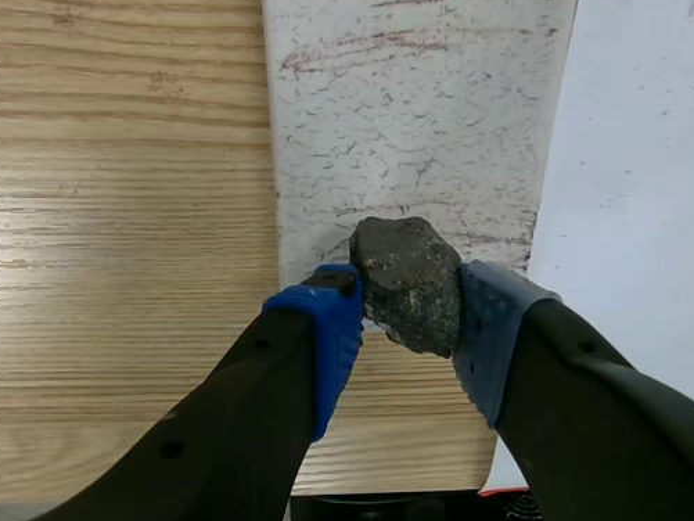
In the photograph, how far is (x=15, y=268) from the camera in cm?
13.9

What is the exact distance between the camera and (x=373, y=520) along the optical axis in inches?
17.22

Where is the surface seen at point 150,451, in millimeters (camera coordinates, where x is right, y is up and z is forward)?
(-28, -27, 75)

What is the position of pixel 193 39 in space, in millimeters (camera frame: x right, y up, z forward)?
(-32, 46, 117)

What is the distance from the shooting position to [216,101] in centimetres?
12.3

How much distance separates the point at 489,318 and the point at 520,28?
5.8cm

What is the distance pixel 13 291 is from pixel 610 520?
0.145 meters

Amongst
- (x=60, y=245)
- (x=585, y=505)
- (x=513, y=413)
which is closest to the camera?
(x=585, y=505)

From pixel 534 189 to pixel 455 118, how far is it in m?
0.025

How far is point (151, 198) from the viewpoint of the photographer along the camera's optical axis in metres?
0.132

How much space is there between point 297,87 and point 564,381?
0.246 feet

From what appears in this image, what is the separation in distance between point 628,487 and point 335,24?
94 millimetres

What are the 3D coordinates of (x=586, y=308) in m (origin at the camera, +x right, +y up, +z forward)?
(0.067, -0.013, 0.150)

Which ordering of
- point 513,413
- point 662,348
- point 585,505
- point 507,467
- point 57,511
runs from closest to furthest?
point 57,511
point 585,505
point 513,413
point 662,348
point 507,467

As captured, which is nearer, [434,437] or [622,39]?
[622,39]

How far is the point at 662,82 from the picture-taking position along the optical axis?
0.124 m

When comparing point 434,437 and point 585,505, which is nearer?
point 585,505

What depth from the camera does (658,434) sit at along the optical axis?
0.073 metres

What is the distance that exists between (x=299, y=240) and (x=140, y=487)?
0.222ft

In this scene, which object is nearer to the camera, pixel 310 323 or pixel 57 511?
pixel 57 511

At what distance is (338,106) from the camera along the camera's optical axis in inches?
4.40

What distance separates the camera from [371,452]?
0.175 meters

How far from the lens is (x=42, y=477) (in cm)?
17.2
